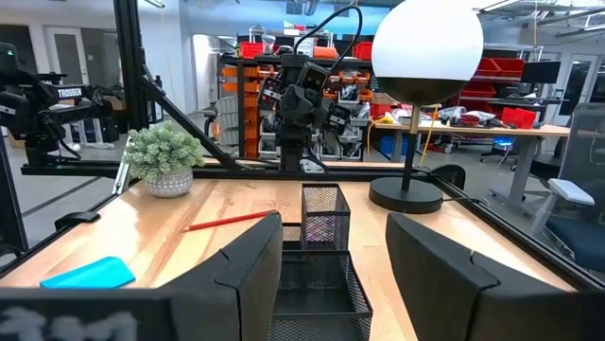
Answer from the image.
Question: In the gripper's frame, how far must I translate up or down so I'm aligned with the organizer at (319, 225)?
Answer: 5.3 inches down.

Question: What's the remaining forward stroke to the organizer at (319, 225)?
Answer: 9.0 inches.

